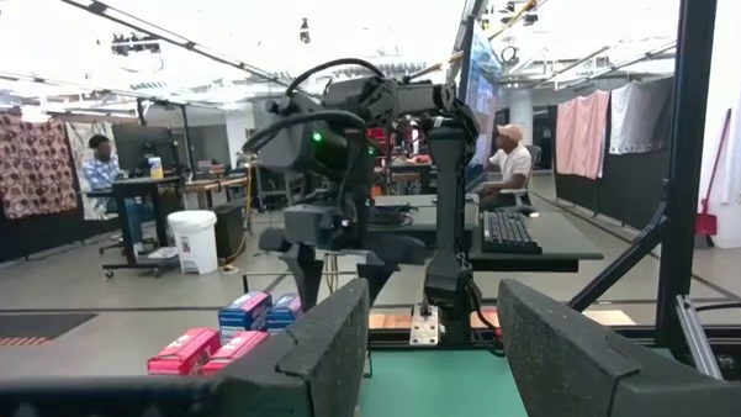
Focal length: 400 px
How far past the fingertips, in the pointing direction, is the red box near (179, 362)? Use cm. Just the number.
23.9

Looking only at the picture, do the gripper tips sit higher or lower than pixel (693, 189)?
lower

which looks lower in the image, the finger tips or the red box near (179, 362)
the red box near (179, 362)

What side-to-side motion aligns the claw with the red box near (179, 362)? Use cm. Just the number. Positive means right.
-23.7

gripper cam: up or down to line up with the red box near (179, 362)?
down

